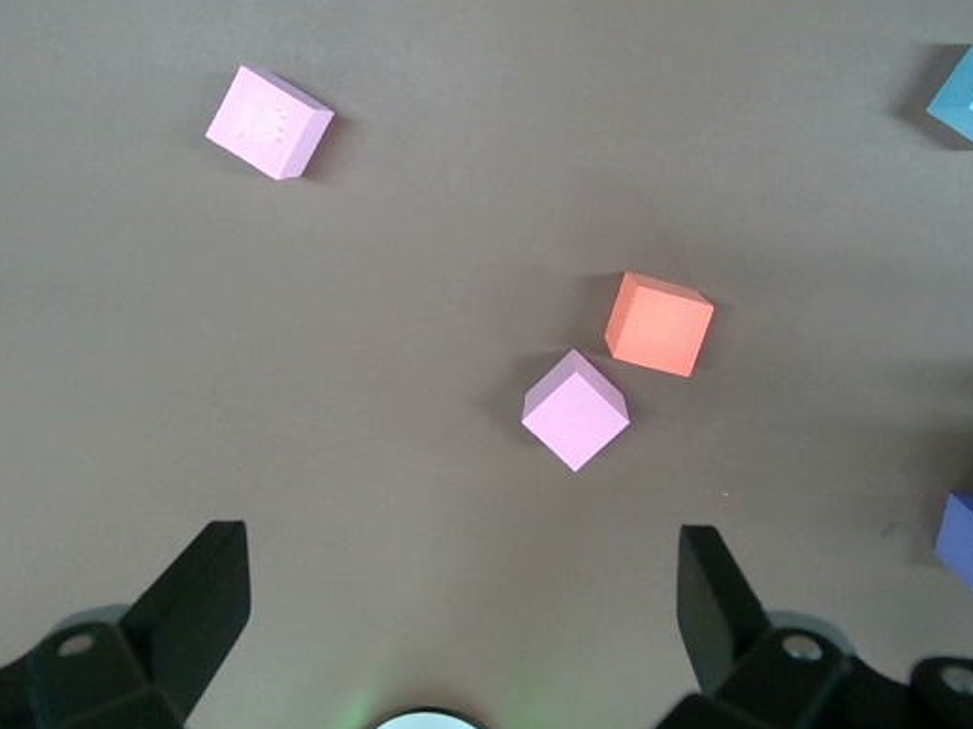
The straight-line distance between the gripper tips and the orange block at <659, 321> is 414 mm.
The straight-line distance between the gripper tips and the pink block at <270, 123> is 446 mm.
